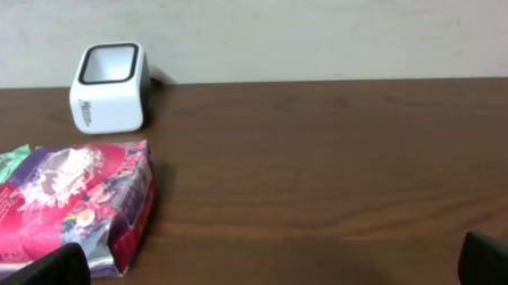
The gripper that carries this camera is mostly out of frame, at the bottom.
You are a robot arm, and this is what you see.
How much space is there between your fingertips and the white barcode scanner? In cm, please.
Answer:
Around 43.4 cm.
